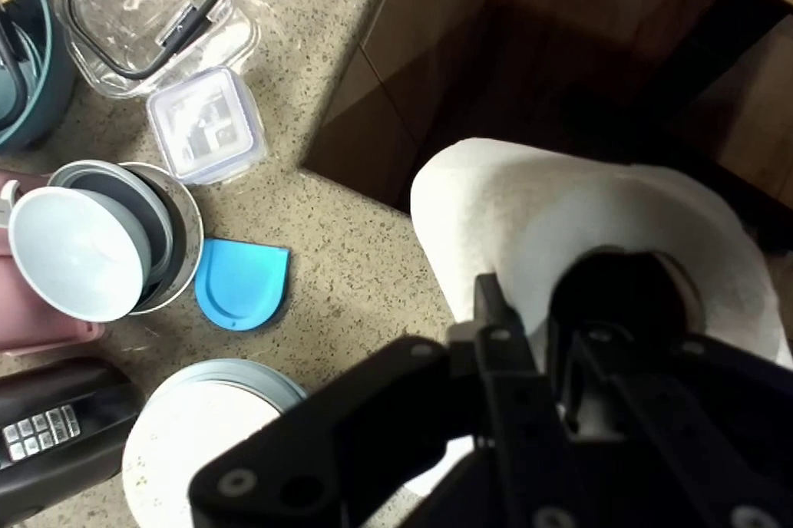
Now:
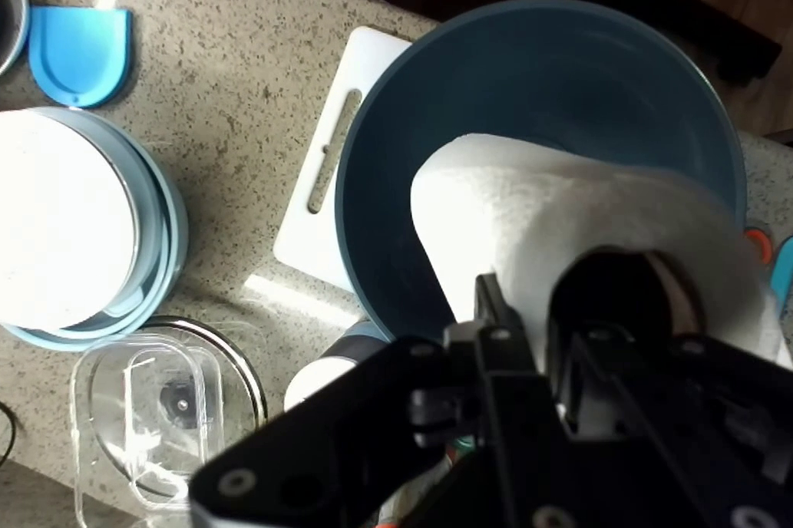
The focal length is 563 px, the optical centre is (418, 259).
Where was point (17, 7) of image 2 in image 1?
[191, 238]
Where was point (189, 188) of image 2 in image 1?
hidden
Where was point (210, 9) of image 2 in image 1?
[360, 256]
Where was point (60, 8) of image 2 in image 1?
[227, 242]
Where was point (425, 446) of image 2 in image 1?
on the gripper
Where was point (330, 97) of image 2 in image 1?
hidden
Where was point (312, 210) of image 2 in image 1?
hidden
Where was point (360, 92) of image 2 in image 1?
hidden
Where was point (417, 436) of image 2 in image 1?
on the gripper
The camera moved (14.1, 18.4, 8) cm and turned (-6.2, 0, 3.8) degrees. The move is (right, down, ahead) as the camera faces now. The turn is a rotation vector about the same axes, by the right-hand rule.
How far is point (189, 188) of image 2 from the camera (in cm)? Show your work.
Same point in image 1: hidden, so can't triangulate
Depth by eye ≈ 58.7 cm
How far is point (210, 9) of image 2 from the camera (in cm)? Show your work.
Same point in image 1: (360, 256)
Lens distortion: small
Corrected for the turn = (360, 256) rotated by (6.2, 0, -3.8) degrees = (358, 199)
Disparity in y = 199 - 9 = 190 px
Pixels from centre = 199 - 259 = -60 px
Depth = (focal length × move down - pixels from centre × move ahead) / disparity = (563 × 18.4 - (-60) × 8) / 190 = (10359.2 - (-480)) / 190 = 10839.2 / 190 = 57.0 cm
